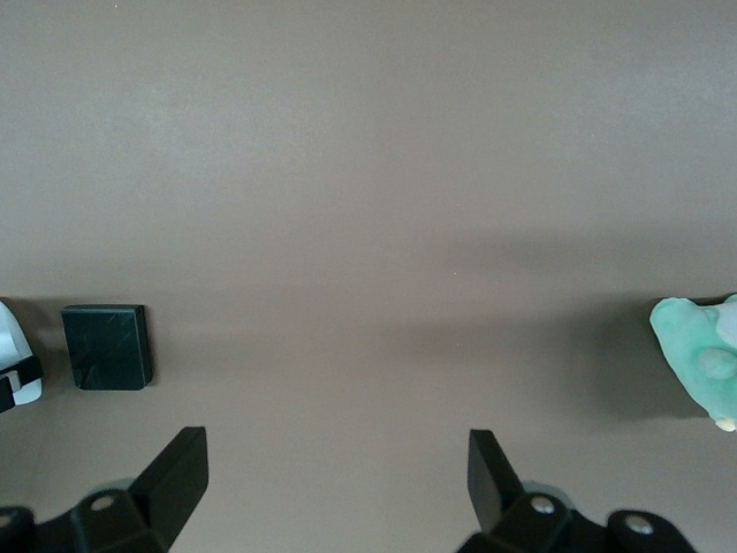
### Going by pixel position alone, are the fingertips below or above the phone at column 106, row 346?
below

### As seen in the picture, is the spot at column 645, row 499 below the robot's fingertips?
yes

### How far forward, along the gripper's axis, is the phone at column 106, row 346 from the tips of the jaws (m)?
0.262m

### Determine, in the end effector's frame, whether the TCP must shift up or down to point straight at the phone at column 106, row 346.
down

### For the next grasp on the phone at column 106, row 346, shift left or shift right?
left

